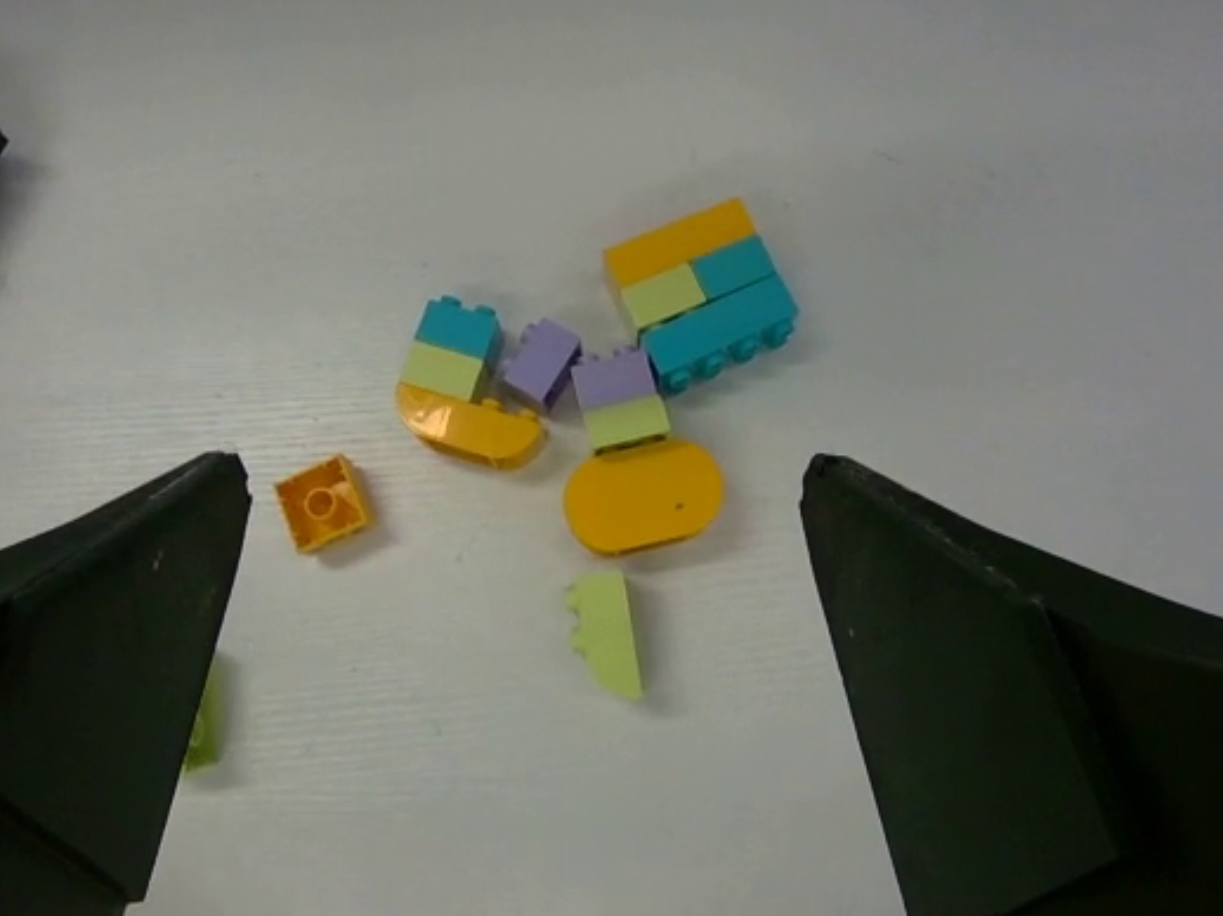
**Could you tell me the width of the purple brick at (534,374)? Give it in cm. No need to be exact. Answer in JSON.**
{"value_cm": 2}

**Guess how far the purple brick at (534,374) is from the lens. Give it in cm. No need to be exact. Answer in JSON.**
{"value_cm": 38}

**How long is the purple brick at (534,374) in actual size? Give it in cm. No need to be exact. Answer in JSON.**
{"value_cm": 4}

